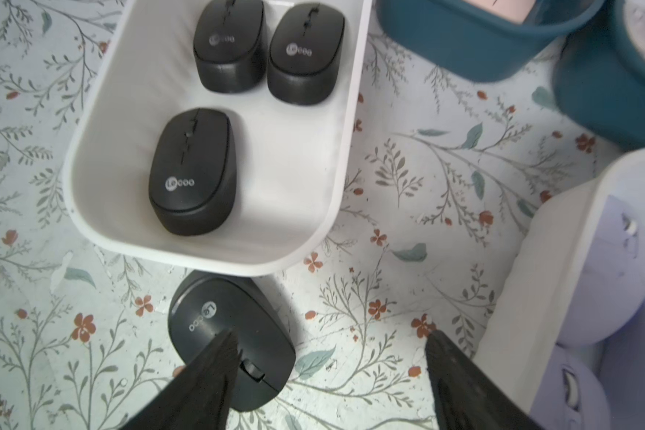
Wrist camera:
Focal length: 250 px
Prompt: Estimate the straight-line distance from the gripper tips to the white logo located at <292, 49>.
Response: 20.4 cm

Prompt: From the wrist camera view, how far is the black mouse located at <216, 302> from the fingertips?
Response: 10.1 cm

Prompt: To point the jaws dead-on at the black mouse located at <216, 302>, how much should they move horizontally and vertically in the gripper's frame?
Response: left 7.6 cm / down 3.6 cm

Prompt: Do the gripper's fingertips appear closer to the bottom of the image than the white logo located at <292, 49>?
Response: yes

